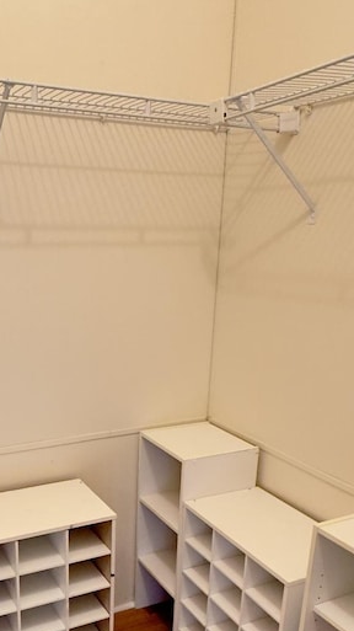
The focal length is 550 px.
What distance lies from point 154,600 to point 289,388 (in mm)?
1296

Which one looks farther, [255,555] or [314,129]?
[314,129]

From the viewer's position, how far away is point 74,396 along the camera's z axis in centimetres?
222

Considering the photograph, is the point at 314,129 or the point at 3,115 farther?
the point at 314,129

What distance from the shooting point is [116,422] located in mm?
2349

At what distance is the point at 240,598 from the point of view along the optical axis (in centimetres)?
195

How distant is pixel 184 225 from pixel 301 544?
52.8 inches

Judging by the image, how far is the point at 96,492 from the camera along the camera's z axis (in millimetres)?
2334

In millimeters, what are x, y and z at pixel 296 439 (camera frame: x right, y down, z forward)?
(445, 487, 2132)

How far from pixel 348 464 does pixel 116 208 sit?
1273 millimetres

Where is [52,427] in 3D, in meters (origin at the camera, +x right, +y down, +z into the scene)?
(-0.51, 0.46, 2.18)

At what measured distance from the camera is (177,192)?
2.40 metres

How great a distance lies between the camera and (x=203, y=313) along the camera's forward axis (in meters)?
2.54

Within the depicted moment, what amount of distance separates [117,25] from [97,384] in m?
1.29

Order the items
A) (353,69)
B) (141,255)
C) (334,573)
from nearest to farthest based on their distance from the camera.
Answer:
(334,573), (353,69), (141,255)

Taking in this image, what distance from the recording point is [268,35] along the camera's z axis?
2.28 m

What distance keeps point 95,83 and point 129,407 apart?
1.24m

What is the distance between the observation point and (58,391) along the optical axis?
218 centimetres

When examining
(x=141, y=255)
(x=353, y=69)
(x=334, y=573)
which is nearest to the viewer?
(x=334, y=573)

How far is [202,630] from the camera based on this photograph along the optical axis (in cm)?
212

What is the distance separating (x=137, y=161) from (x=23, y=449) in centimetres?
120

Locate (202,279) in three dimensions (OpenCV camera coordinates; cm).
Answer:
(9, -13, 252)

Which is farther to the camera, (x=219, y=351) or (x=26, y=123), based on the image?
(x=219, y=351)
